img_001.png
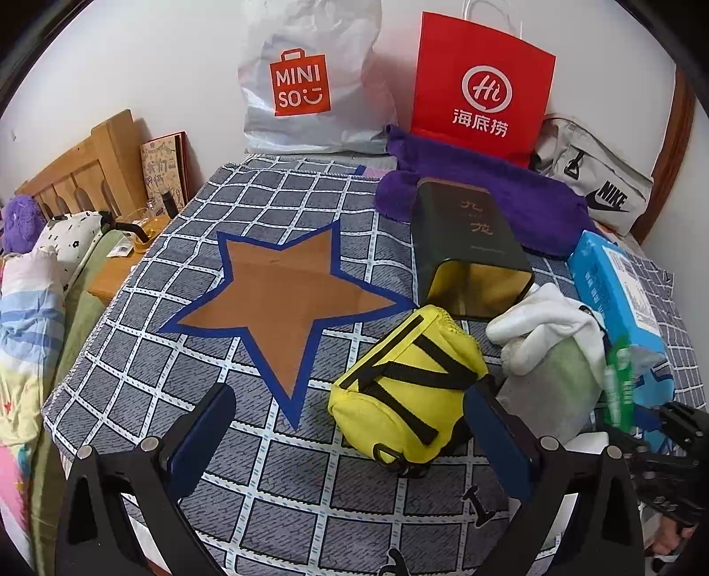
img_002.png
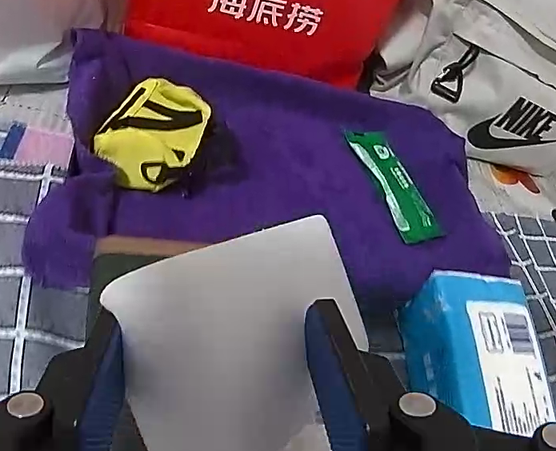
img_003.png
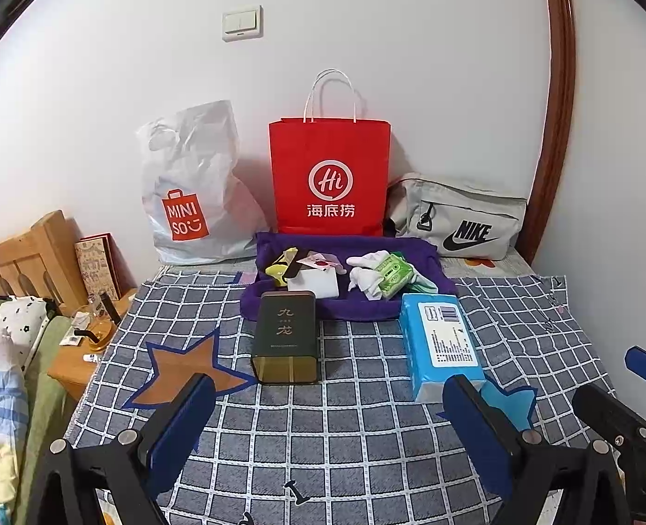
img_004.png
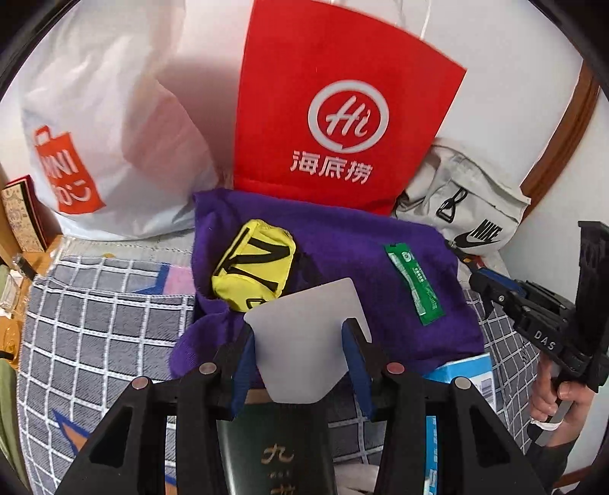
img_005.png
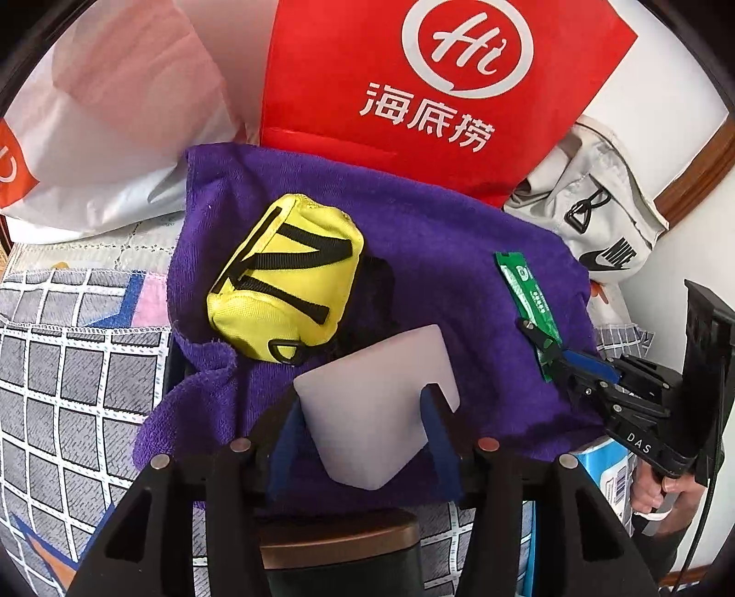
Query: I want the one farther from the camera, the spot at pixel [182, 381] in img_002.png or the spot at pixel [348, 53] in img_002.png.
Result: The spot at pixel [348, 53] in img_002.png.
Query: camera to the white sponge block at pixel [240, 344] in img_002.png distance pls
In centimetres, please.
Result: 11cm.
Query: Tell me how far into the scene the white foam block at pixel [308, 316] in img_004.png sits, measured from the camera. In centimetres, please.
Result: 11cm.
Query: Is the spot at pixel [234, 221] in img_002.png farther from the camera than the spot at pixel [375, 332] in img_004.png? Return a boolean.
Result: True
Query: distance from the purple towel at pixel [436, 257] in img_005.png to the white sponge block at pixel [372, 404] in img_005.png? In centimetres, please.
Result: 14cm.
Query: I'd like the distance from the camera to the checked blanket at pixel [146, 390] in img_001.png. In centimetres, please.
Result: 15cm.
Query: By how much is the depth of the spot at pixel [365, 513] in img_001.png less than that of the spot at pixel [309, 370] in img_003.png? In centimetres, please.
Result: 21cm.
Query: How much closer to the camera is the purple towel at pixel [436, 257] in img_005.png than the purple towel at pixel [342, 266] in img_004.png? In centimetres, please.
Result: 7cm.
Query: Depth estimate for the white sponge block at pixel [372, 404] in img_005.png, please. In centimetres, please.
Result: 11cm.
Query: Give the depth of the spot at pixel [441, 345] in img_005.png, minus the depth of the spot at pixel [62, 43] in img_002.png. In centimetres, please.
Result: -20cm.
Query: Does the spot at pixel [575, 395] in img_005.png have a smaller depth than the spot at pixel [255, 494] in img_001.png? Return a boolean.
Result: False
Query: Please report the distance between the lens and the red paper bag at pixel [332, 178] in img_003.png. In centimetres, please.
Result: 54cm.
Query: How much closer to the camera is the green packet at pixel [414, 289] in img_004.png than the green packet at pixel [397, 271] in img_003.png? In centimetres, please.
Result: 19cm.
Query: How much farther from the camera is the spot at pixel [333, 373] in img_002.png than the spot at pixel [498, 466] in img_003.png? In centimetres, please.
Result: 4cm.
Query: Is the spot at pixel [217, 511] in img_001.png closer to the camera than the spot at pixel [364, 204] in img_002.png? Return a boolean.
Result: True
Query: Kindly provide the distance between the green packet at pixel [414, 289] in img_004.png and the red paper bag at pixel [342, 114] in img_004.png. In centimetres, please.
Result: 23cm.
